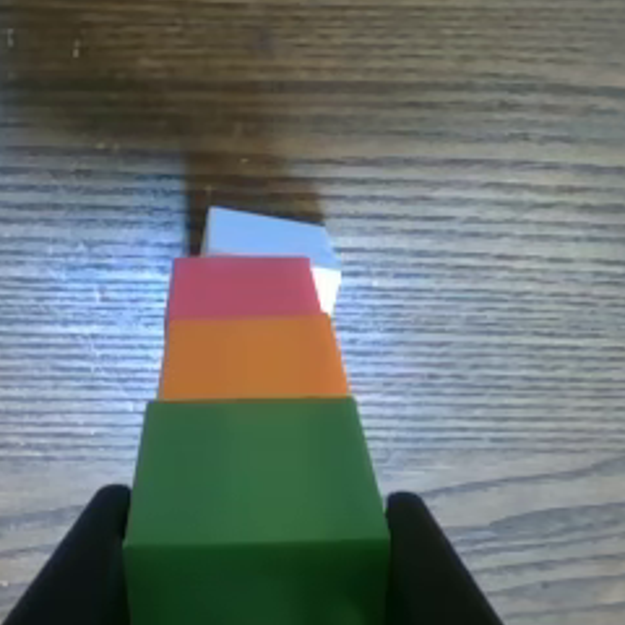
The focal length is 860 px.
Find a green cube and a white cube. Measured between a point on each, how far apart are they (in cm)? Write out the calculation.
Green cube: at (253, 532), depth ≈ 8.6 cm
White cube: at (243, 233), depth ≈ 17.9 cm
Difference in the image plane ≈ 3.5 cm
Depth difference = 17.9 - 8.6 = 9.3 cm
Straight-line distance = √(difference in the image plane² + depth difference²) = √(3.5² + 9.3²) = 9.9 cm
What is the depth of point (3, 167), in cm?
17.9
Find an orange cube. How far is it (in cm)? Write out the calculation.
Pixel: (238, 358)
Edge pixels: (164, 359), (338, 355)
Apparent size = √((338 - 164)² + (359 - 355)²) = 174 px
True size ≈ 2.5 cm
Depth = focal length · true size / apparent size = 860 · 2.5 / 174 = 12.4 cm
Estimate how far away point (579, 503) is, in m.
0.216
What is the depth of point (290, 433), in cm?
10.2
